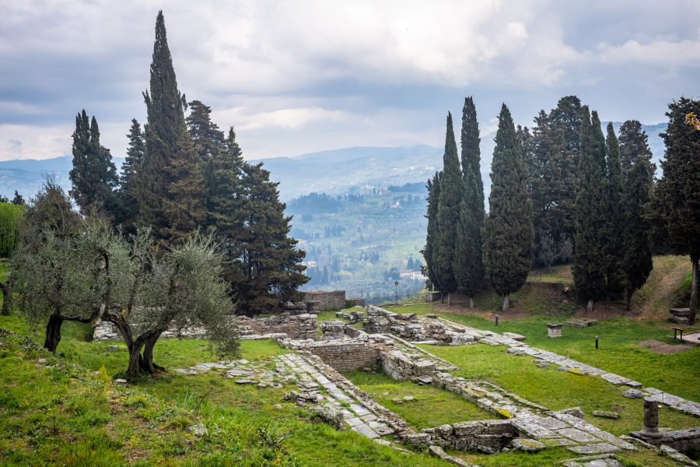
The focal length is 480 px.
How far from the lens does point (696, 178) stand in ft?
87.0

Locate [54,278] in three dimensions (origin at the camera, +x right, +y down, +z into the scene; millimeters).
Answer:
(-9611, 1456, 15688)

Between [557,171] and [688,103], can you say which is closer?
[688,103]

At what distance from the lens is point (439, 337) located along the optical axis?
2708 centimetres

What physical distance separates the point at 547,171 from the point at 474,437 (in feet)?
115

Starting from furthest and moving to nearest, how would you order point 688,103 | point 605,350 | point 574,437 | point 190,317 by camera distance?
point 688,103 → point 605,350 → point 190,317 → point 574,437

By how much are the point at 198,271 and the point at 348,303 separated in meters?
26.9

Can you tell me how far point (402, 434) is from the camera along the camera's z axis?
40.2 ft

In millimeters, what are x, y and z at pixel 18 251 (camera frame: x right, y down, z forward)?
(-15040, 829, 21844)

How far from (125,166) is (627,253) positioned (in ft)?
156

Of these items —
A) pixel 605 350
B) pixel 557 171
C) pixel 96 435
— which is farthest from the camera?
pixel 557 171

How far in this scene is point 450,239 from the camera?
1629 inches

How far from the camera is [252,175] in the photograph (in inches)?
1599

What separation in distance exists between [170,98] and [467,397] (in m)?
36.4

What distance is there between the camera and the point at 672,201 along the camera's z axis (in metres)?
27.2

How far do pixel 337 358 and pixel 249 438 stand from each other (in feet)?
42.8

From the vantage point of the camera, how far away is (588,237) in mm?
32938

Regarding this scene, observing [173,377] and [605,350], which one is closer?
[173,377]

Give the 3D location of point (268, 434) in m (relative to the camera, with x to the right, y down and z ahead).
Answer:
(-1.77, 4.37, 10.48)

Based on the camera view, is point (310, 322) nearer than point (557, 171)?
Yes

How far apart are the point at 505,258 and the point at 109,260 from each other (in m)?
27.6

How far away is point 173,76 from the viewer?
139 ft

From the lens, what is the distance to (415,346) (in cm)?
2409
